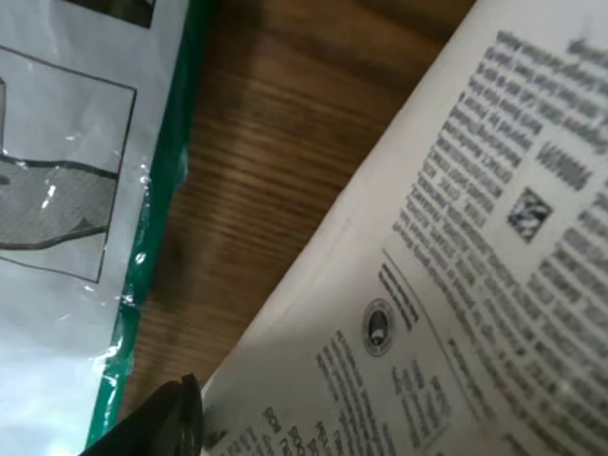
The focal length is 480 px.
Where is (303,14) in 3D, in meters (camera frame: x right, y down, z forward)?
(0.000, -0.035, 0.079)

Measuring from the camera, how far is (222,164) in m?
0.091

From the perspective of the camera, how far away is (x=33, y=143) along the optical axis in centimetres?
8.3

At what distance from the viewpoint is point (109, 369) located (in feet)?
0.371

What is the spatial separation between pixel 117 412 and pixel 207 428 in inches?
1.32

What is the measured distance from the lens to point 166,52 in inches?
3.11

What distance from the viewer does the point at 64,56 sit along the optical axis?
7.7cm

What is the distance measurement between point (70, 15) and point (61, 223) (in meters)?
0.038

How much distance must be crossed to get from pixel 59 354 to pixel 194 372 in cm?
3.1

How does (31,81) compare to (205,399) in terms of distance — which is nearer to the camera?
(31,81)

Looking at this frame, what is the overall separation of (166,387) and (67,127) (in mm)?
49

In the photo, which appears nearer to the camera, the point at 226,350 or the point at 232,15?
the point at 232,15

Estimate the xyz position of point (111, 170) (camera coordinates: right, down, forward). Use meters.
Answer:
(-0.035, -0.011, 0.088)

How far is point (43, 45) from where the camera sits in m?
0.075

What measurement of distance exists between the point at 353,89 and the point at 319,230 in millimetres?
28

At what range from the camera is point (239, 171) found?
0.092 meters

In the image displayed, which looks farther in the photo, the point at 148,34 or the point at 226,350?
the point at 226,350

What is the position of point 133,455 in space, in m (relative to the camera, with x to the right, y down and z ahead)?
(-0.023, 0.030, 0.063)

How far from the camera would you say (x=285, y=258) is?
10.1 centimetres

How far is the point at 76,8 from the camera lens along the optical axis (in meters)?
0.074

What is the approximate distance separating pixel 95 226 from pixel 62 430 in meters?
0.063
